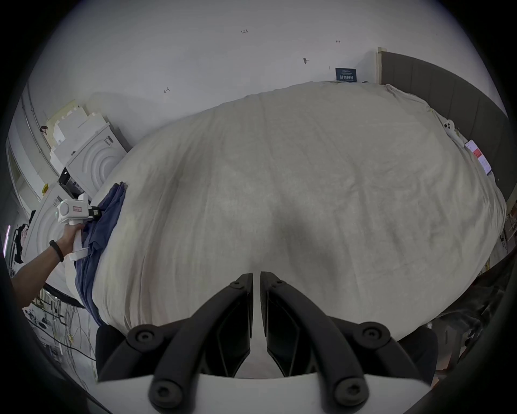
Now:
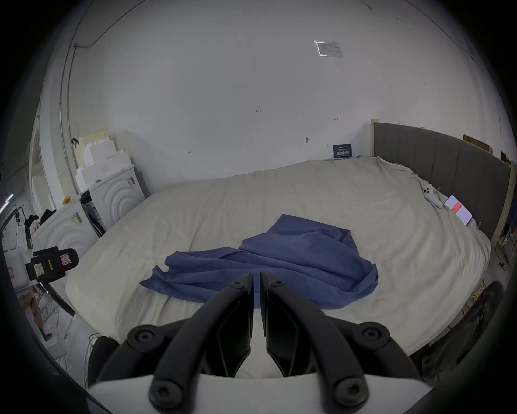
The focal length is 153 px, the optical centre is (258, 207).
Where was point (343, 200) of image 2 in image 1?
[361, 115]
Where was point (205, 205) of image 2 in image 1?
[191, 135]
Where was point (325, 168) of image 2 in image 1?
[329, 90]
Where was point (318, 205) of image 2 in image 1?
[333, 118]
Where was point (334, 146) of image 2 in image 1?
[337, 69]
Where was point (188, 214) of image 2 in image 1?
[171, 149]
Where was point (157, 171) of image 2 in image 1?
[136, 121]
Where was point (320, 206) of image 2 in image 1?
[337, 119]
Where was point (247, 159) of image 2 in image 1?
[236, 85]
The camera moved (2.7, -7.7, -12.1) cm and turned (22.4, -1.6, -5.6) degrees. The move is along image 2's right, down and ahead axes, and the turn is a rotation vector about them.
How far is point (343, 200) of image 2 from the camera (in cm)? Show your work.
Same point in image 1: (361, 115)
Lens distortion: too large to triangulate
Depth ≈ 55.3 cm
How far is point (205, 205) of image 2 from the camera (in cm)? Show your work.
Same point in image 1: (191, 135)
Lens distortion: too large to triangulate
Depth ≈ 74.0 cm
